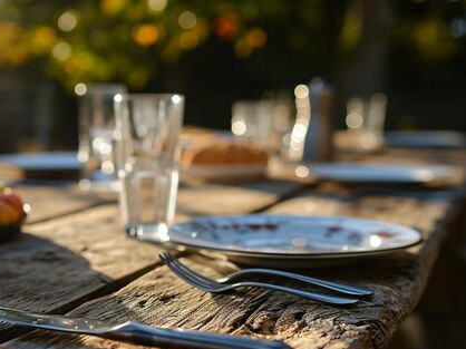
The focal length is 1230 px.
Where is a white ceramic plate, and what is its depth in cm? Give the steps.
Location: (293, 239)
Edge pixels: (168, 234), (418, 241)
Apparent size = √((418 - 168)² + (241 - 234)²) = 250 px
Actual size ≈ 21.0 cm
Depth = focal length × actual size / apparent size = 1230 × 21.0 / 250 = 103.3 cm
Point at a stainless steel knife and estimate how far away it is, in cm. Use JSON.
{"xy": [133, 333], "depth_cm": 74.5}
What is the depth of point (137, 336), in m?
0.744
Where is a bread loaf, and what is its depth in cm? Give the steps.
Location: (224, 155)
Edge pixels: (183, 155), (267, 154)
Apparent size = √((267 - 183)² + (155 - 154)²) = 84 px
Actual size ≈ 11.1 cm
Depth = focal length × actual size / apparent size = 1230 × 11.1 / 84 = 162.5 cm
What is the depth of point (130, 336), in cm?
74.6
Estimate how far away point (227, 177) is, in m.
1.629
